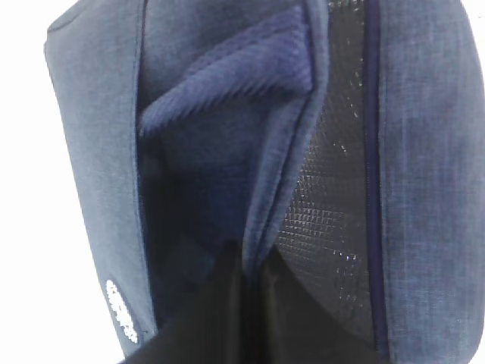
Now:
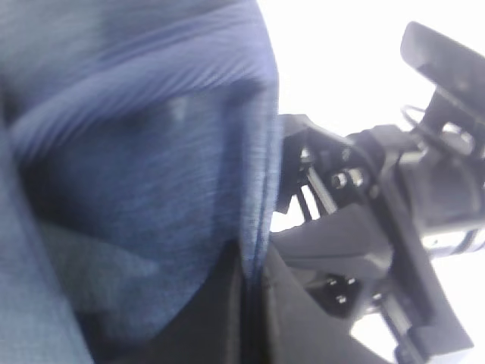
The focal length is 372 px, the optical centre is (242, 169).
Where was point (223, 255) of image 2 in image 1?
on the gripper
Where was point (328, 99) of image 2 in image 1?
out of view
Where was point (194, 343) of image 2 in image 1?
on the gripper
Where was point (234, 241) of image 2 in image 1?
on the gripper
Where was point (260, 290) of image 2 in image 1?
on the gripper
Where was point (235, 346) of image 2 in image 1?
on the gripper
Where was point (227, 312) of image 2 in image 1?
on the gripper
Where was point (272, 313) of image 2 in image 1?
on the gripper
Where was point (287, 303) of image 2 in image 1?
on the gripper
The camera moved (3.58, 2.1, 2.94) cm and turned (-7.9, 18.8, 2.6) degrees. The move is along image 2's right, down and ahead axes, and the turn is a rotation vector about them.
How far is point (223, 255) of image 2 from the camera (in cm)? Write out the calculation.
Same point in image 1: it moves with the camera, so can't triangulate
Estimated depth ~ 10.4 cm
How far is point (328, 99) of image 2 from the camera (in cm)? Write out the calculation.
Same point in image 1: out of view, so can't triangulate
Estimated depth ~ 57.6 cm
